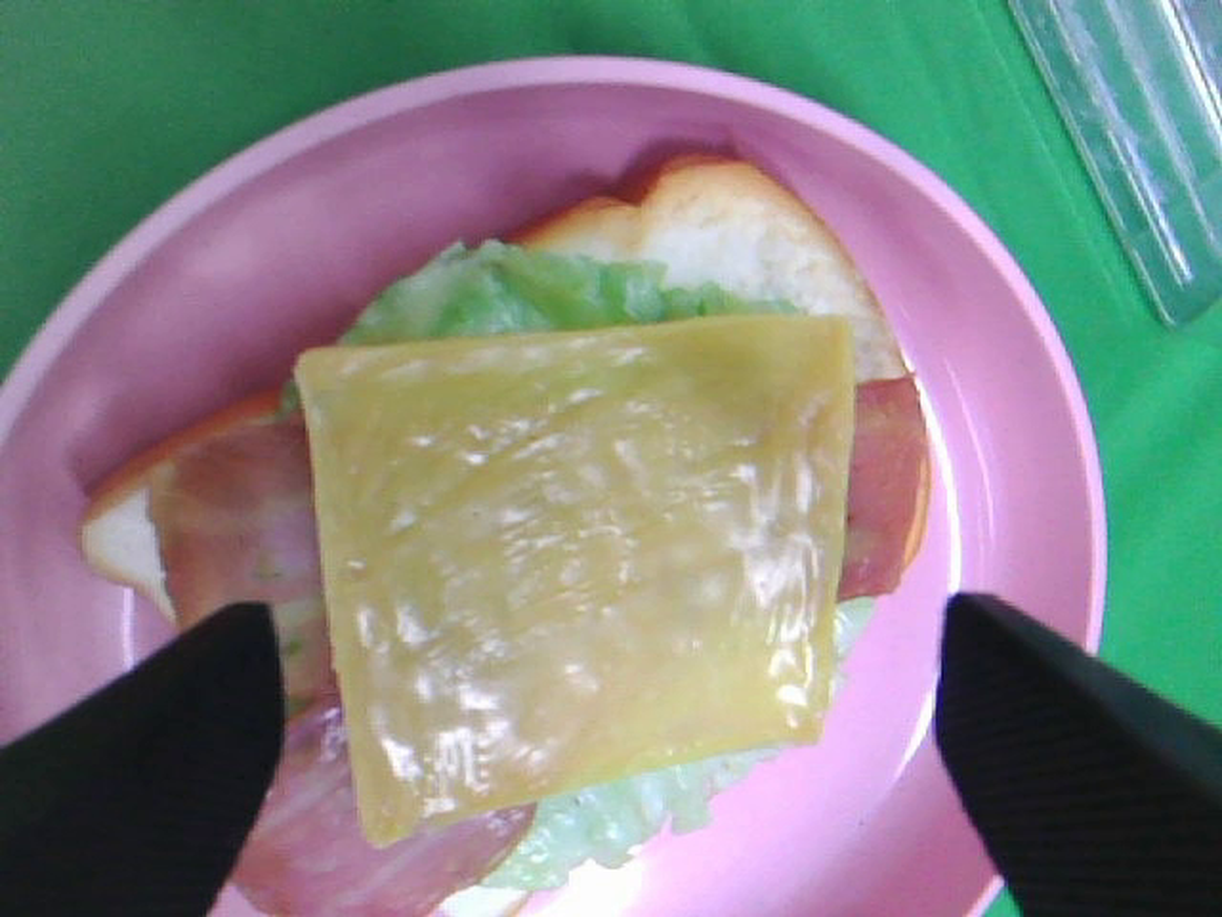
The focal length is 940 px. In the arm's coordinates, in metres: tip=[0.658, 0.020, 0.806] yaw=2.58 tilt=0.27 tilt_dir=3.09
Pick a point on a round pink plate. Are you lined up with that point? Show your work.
Round pink plate: at (264, 256)
Going straight down, the gripper lands at: (549, 556)
Gap right in the picture ≈ -0.042 m
Gap up in the picture ≈ 0.048 m
Picture right, in the arm's axes = (cos(yaw), sin(yaw)) = (cos(2.58), sin(2.58)) = (-0.846, 0.533)
Picture up, in the arm's axes = (-sin(yaw), cos(yaw)) = (-0.533, -0.846)
Move = gap right × picture right + gap up × picture up = -0.042 × (-0.846, 0.533) + 0.048 × (-0.533, -0.846) = (0.010, -0.063) m
New position = tip + move = (0.658, 0.020) + (0.010, -0.063) = (0.668, -0.043) m
Length of the move = √(0.010² + (-0.063)²) = 0.064 m
Lined up (within 0.02 m)? 0.064 ≥ 0.02, so no
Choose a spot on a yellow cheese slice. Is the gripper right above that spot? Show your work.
Yellow cheese slice: at (583, 526)
Going straight down, the gripper lands at: (549, 556)
Gap right in the picture ≈ 0.006 m
Gap up in the picture ≈ 0.005 m
Picture right, in the arm's axes = (cos(yaw), sin(yaw)) = (cos(2.58), sin(2.58)) = (-0.846, 0.533)
Picture up, in the arm's axes = (-sin(yaw), cos(yaw)) = (-0.533, -0.846)
Move = gap right × picture right + gap up × picture up = 0.006 × (-0.846, 0.533) + 0.005 × (-0.533, -0.846) = (-0.008, -0.001) m
New position = tip + move = (0.658, 0.020) + (-0.008, -0.001) = (0.650, 0.019) m
Length of the move = √((-0.008)² + (-0.001)²) = 0.008 m
Lined up (within 0.02 m)? 0.008 < 0.02, so yes
